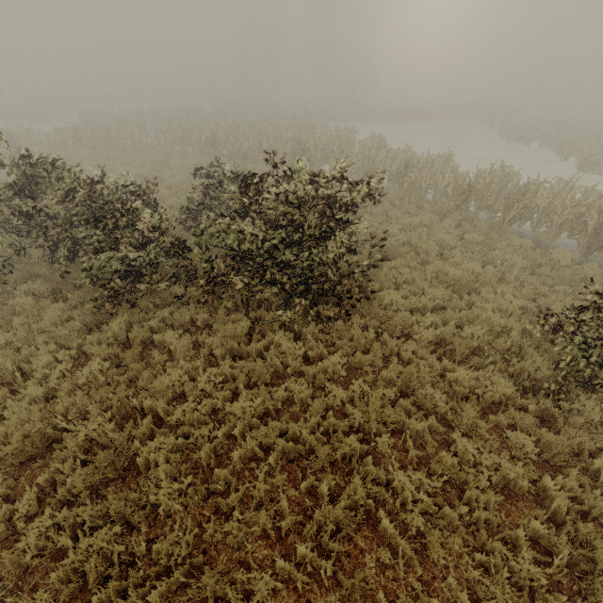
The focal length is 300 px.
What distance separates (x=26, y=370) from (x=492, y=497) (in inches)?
329

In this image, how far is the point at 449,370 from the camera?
20.0ft

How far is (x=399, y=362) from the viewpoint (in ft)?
21.1

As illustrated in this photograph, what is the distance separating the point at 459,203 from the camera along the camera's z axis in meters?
12.3

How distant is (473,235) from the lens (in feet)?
33.9

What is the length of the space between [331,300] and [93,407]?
5.22 m

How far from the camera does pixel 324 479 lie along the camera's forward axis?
4.30 m

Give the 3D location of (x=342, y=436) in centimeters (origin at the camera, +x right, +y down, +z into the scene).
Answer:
(70, 231, 516)

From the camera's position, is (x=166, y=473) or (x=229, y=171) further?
(x=229, y=171)

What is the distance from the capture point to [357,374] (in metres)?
6.24

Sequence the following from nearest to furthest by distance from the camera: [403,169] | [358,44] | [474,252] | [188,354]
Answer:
1. [188,354]
2. [474,252]
3. [403,169]
4. [358,44]

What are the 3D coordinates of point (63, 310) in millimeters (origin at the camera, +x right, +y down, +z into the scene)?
(-5952, 224, 7543)

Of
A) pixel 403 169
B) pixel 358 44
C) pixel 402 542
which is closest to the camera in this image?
pixel 402 542

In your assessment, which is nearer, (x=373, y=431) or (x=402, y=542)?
(x=402, y=542)

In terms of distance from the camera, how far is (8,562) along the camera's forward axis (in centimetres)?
362

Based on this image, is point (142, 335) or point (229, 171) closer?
point (142, 335)

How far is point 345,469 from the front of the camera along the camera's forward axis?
473cm

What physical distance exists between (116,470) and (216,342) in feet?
8.51

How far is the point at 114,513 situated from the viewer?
387 centimetres

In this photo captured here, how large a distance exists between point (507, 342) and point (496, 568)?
394cm

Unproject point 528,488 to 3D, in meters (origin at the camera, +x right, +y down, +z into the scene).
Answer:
(3.35, 2.76, 4.45)
